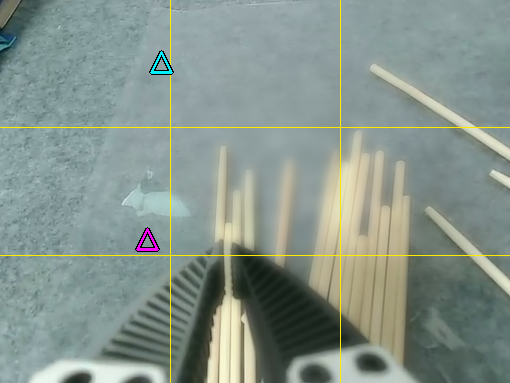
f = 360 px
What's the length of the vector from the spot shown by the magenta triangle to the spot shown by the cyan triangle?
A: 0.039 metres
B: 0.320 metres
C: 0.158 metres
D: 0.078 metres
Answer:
C
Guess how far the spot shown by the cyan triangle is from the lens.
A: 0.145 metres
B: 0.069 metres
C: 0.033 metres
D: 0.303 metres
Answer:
D
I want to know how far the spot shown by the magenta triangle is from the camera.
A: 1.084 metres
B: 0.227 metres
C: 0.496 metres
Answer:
B
